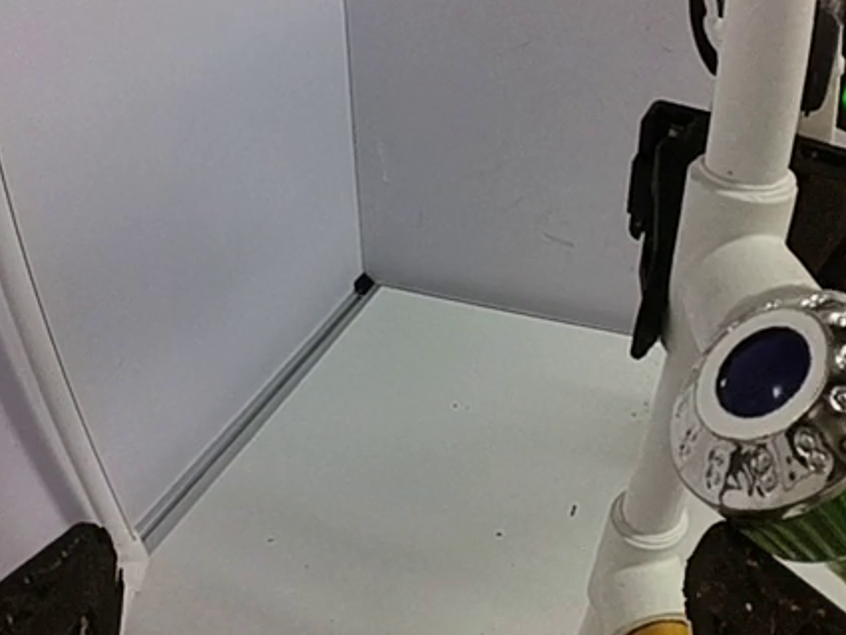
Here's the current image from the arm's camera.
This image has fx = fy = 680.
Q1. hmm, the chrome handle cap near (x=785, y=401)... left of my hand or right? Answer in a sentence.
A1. The chrome handle cap near (x=785, y=401) is positioned to the gripper's right.

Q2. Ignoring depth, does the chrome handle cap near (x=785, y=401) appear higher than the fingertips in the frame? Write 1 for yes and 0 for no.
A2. 1.

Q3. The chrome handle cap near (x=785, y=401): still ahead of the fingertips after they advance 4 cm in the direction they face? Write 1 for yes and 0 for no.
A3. 0

